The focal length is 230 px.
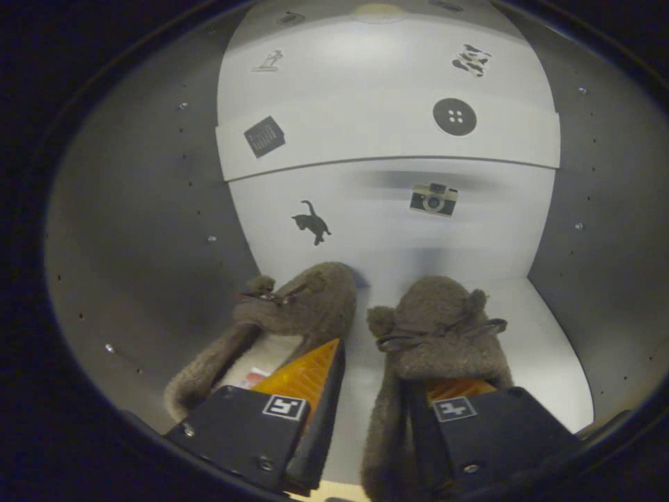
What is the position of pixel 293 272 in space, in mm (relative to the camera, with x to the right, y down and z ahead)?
(-32, 19, 177)

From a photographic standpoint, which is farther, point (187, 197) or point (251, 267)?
point (251, 267)

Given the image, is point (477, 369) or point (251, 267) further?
point (251, 267)

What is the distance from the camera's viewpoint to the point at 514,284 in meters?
0.14

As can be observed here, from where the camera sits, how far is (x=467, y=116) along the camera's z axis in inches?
3.47

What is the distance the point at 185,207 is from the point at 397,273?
0.15 meters

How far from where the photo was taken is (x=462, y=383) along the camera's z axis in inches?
2.50

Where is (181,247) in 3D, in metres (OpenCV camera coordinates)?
(-0.089, -0.003, 0.111)

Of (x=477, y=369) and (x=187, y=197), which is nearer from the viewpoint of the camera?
(x=477, y=369)

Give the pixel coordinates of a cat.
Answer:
(312,223)

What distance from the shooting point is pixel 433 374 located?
6.8 centimetres

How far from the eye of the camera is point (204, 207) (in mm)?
127

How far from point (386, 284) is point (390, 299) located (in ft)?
0.05

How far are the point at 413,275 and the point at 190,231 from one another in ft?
0.50

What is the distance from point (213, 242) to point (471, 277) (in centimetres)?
18.5

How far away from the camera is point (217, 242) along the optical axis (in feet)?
0.46

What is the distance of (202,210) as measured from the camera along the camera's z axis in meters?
0.12

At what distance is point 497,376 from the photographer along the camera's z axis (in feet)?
0.19

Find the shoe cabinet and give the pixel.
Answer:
[151, 209]

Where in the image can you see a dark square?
(264, 137)

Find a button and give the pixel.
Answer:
(455,117)

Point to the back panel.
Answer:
(388, 216)
